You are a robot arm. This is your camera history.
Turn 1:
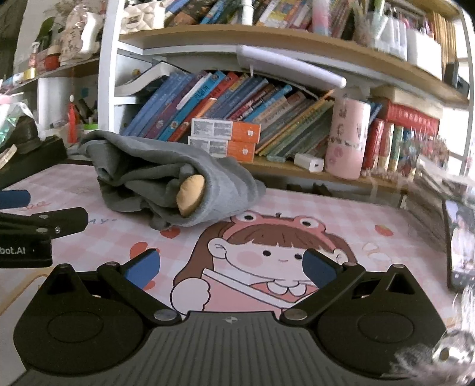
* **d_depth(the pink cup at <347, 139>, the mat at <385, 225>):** 0.065 m
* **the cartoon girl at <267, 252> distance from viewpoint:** 0.247 m
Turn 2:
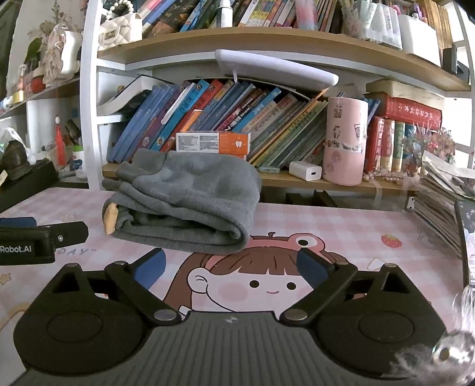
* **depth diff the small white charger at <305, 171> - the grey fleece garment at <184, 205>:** 0.140 m
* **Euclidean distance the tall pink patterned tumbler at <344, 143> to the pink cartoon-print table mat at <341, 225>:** 0.151 m
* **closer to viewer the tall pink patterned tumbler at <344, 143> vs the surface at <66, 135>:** the tall pink patterned tumbler at <344, 143>
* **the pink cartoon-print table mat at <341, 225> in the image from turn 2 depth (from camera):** 0.317 m
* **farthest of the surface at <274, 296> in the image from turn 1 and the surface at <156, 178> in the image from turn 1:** the surface at <156, 178> in the image from turn 1
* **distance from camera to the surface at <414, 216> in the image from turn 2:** 0.337 m
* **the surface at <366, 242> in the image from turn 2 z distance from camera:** 0.268 m
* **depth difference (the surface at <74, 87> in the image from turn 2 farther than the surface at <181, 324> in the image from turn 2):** 0.495 m
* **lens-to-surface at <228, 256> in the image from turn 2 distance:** 0.252 m
